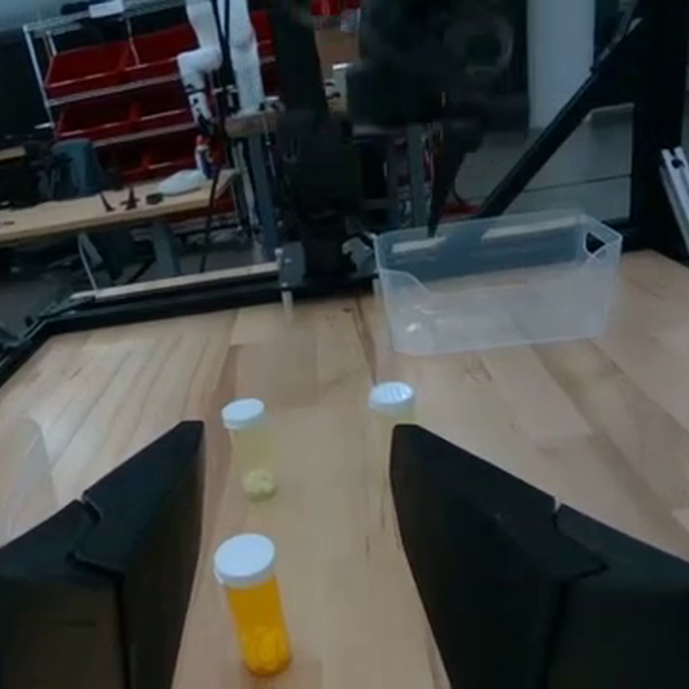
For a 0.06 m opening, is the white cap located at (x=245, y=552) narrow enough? Yes.
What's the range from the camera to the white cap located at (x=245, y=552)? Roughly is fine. Around 0.27 m.
